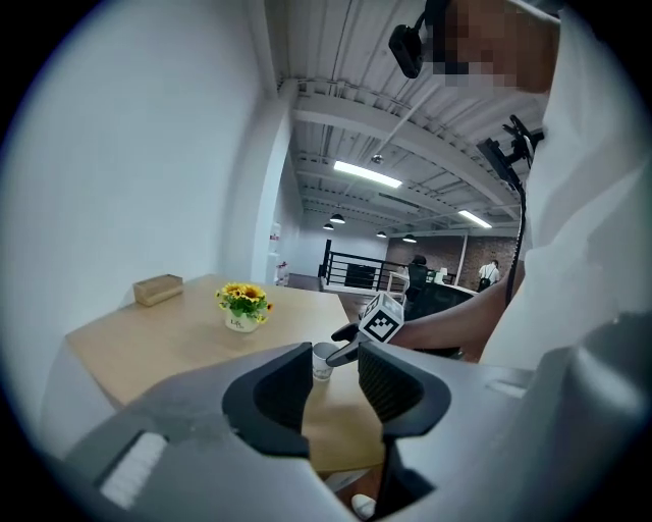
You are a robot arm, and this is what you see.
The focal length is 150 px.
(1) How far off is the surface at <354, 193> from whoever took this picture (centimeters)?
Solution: 423.3 centimeters
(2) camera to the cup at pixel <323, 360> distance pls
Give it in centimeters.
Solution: 33.1 centimeters
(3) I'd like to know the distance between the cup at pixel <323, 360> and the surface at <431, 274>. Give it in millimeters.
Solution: 3626 millimeters
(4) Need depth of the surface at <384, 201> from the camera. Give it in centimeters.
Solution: 406.0 centimeters
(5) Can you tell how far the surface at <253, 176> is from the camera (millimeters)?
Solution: 1220 millimeters
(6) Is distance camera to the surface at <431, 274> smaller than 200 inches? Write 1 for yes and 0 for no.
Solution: 1
